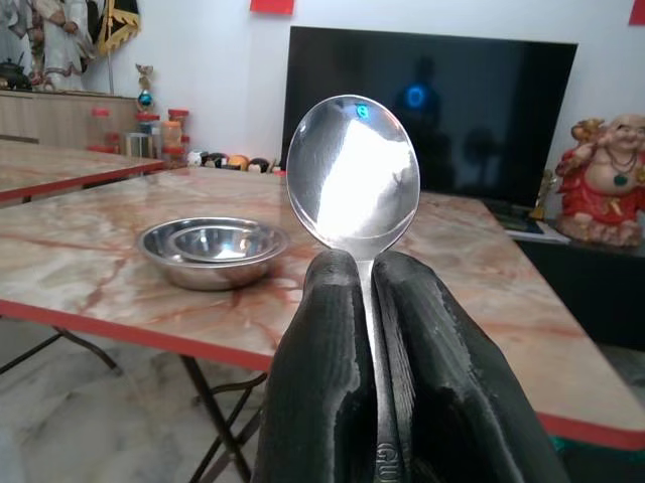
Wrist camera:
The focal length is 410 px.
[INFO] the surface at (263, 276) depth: 20 inches
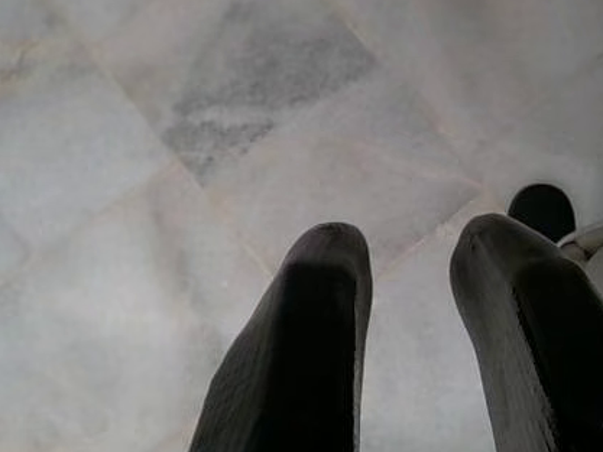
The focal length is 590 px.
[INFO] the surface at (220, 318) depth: 29 inches
